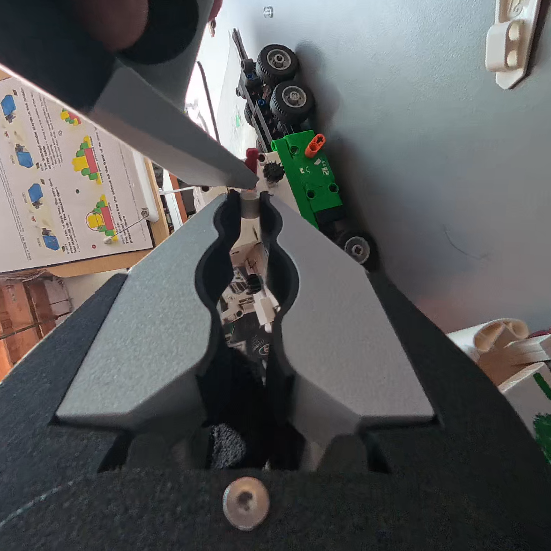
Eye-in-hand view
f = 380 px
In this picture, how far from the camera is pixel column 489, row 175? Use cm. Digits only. 15.6
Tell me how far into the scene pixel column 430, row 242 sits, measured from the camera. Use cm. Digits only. 20.2
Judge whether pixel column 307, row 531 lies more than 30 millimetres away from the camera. Yes.
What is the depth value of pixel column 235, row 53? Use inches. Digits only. 14.3
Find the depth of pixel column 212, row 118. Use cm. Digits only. 53.5
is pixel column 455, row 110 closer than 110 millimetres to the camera No.
